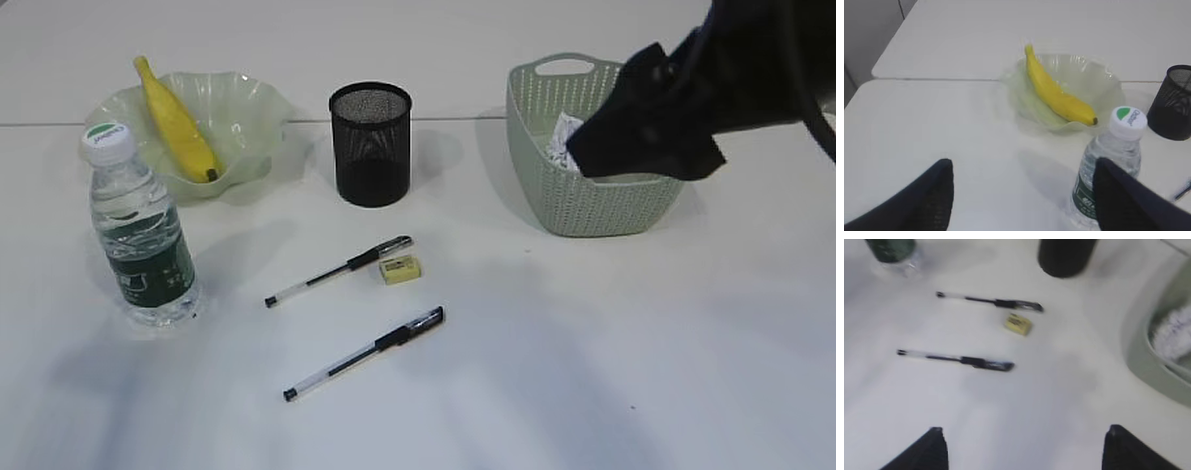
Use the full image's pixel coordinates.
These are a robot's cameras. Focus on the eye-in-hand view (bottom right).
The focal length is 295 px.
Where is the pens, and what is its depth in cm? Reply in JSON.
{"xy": [955, 358], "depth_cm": 39.4}
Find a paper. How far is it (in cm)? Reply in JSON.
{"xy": [1188, 330], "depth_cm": 36.4}
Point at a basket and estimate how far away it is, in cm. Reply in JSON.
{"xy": [1169, 368], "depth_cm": 30.8}
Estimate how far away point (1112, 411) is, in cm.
37.6
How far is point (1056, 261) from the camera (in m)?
0.414
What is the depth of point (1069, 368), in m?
0.393
